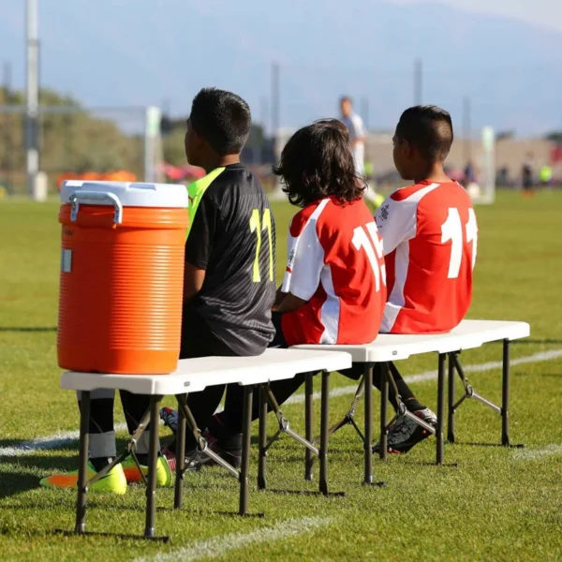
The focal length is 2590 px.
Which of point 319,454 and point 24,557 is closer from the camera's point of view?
point 24,557

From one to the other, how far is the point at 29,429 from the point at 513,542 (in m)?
5.04

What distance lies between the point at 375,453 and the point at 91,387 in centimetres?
405

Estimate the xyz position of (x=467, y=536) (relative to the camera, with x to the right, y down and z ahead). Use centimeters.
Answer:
(70, 96, 975)

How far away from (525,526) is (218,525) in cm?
120

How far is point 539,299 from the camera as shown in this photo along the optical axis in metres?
29.3

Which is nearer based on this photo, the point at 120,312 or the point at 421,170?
the point at 120,312

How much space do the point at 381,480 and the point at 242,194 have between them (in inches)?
64.5

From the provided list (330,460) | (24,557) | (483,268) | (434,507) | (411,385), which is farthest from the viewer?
(483,268)

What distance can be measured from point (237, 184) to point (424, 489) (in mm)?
1603

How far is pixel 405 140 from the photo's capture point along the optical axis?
1312 cm

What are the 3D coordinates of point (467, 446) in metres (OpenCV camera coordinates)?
(0.98, 0.87, 13.54)

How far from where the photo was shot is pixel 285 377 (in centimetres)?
1034

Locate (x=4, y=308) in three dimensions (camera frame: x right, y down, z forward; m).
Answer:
(-2.80, 0.28, 26.12)

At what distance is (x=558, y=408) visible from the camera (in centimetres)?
1573

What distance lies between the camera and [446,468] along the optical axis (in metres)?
12.4

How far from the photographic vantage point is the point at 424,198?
1281 centimetres

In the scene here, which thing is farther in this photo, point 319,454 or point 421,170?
point 421,170

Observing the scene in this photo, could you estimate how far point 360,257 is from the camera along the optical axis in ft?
38.4

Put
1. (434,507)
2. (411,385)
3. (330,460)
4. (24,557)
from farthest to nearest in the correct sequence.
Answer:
(411,385) > (330,460) > (434,507) > (24,557)

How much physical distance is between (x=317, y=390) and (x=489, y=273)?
19.1m

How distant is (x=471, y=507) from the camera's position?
10.7m

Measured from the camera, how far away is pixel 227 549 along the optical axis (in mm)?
9207
